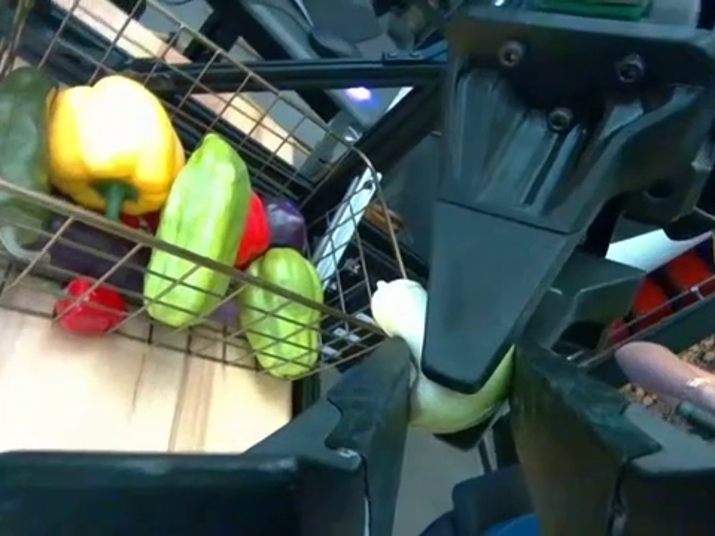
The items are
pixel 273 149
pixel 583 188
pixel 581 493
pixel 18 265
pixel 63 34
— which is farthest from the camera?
pixel 273 149

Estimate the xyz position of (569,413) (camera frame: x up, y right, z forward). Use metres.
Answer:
(-0.022, 0.032, 0.069)

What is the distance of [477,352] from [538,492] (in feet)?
0.10

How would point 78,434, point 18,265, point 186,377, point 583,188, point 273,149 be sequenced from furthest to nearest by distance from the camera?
1. point 273,149
2. point 186,377
3. point 18,265
4. point 78,434
5. point 583,188

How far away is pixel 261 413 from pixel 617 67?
34.2cm

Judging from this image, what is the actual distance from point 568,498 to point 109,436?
28.9cm

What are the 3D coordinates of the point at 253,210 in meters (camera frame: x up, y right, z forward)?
(0.044, -0.079, 0.383)

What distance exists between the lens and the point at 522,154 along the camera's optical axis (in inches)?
4.34

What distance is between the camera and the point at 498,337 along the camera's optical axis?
0.09 m

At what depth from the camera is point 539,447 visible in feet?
0.23

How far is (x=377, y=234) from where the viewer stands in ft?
1.75

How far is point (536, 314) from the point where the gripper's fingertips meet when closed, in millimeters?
41

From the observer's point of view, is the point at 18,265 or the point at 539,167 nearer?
the point at 539,167

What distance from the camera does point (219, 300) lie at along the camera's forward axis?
0.32 meters

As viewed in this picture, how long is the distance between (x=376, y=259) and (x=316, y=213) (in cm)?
8.2

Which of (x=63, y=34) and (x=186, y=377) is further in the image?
(x=63, y=34)

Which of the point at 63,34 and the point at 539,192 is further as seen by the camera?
the point at 63,34

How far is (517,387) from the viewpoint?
3.10 inches

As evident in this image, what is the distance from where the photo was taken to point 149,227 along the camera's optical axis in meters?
0.34

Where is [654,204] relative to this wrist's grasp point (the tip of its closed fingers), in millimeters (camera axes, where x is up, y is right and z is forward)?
(38, 65, 23)

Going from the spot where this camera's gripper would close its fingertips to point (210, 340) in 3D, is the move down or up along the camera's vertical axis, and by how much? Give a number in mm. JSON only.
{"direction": "down", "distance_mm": 35}

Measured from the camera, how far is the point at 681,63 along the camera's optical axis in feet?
0.29

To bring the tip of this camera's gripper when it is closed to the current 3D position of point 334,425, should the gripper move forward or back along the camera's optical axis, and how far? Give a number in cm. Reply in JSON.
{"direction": "back", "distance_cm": 4.2}

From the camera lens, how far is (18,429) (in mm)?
259

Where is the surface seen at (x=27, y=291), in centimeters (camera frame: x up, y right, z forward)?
(-1.4, -19.5, 30.3)

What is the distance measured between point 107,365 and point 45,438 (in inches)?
2.19

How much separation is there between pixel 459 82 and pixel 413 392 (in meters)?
0.07
